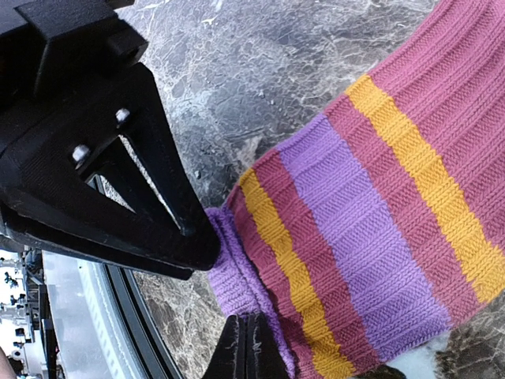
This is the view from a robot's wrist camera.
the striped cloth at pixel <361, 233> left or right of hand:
right
